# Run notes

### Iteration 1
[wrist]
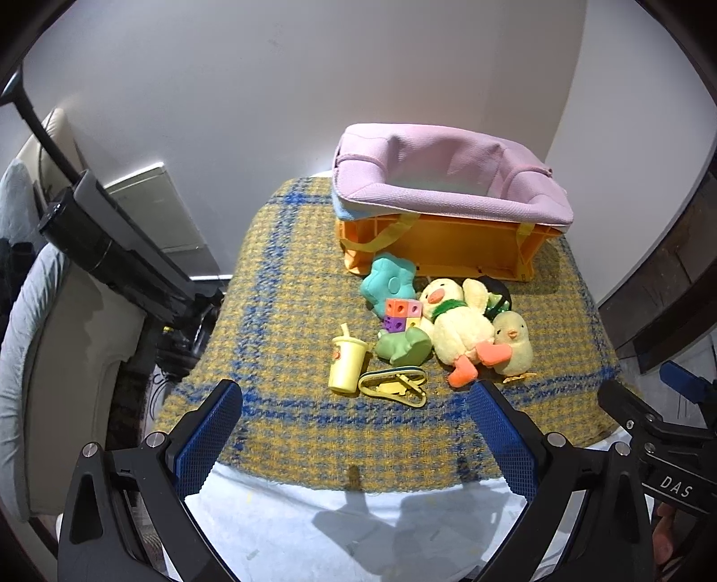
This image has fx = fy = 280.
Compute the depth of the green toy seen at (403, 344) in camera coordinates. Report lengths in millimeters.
About 283 mm

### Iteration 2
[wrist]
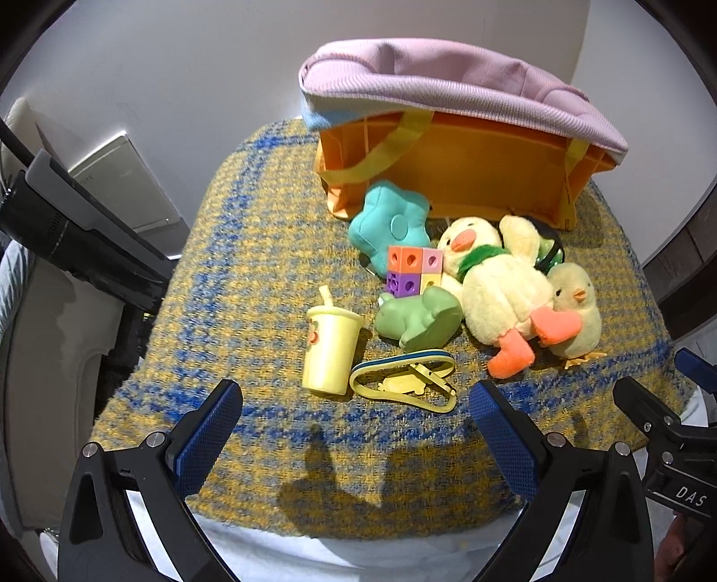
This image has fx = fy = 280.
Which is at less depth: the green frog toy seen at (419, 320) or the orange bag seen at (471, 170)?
The green frog toy
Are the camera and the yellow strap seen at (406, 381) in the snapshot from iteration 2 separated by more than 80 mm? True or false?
True
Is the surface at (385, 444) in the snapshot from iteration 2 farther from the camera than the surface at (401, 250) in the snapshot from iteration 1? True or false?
False
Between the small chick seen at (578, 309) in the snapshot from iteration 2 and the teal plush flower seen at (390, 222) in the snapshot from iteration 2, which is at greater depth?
The teal plush flower
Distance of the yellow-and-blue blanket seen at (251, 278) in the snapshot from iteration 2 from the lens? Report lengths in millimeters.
About 238 mm
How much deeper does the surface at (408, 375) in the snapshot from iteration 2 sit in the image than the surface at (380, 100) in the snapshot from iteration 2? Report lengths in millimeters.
About 54 mm
